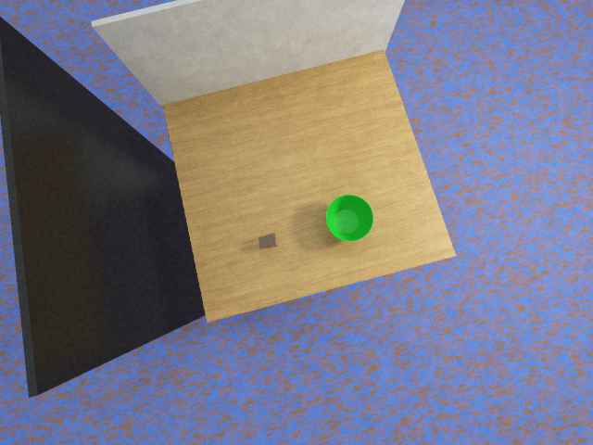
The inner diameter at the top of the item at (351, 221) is 17.3 cm.
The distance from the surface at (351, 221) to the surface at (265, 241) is 35.2 cm.
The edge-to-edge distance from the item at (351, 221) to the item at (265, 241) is 19.6 cm.
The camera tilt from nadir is 9 deg.
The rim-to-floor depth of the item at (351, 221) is 8.3 cm.
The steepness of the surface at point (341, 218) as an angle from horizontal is 1 deg.
